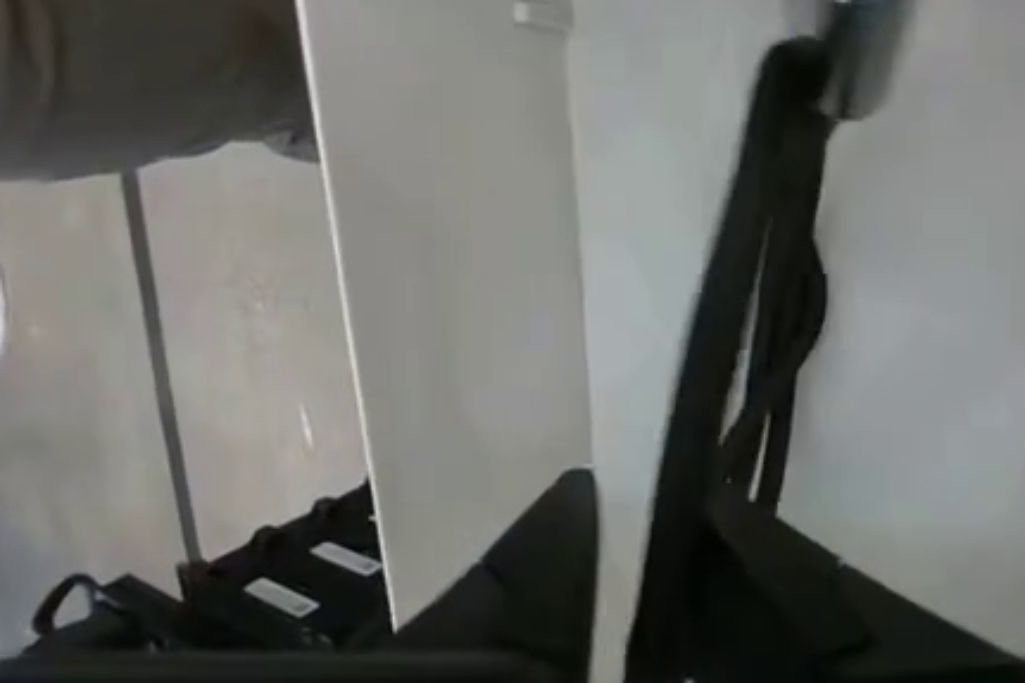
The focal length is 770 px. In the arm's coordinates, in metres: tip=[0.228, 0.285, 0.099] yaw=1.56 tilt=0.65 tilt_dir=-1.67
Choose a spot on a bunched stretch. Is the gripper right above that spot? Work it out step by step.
Bunched stretch: pixel (681, 586)
Spot straight below the gripper: (836, 347)
Error right in the picture: about 0.016 m, after correcting for the viewing angle (in raw pixels, the point is left of the landing spot)
Error up in the picture: about -0.001 m
Picture right, in the arm's axes = (cos(yaw), sin(yaw)) = (cos(1.56), sin(1.56)) = (0.011, 1.000)
Picture up, in the arm's axes = (-sin(yaw), cos(yaw)) = (-1.000, 0.011)
Move = error right * picture right + error up * picture up = 0.016 * (0.011, 1.000) + (-0.001) * (-1.000, 0.011) = (0.001, 0.016) m
Goal = tip + move = (0.228, 0.285) + (0.001, 0.016) = (0.229, 0.301) m
Length of the move = sqrt(0.001^2 + 0.016^2) = 0.016 m
Lined up (within 0.02 m)? 0.016 < 0.02, so yes
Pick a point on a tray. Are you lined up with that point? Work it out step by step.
Tray: pixel (434, 217)
Spot straight below the gripper: (836, 347)
Error right in the picture: about -0.069 m
Error up in the picture: about 0.031 m
Picture right, in the arm's axes = (cos(yaw), sin(yaw)) = (cos(1.56), sin(1.56)) = (0.011, 1.000)
Picture up, in the arm's axes = (-sin(yaw), cos(yaw)) = (-1.000, 0.011)
Move = error right * picture right + error up * picture up = -0.069 * (0.011, 1.000) + 0.031 * (-1.000, 0.011) = (-0.032, -0.069) m
Goal = tip + move = (0.228, 0.285) + (-0.032, -0.069) = (0.196, 0.216) m
Length of the move = sqrt((-0.032)^2 + (-0.069)^2) = 0.076 m
Lined up (within 0.02 m)? 0.076 >= 0.02, so no
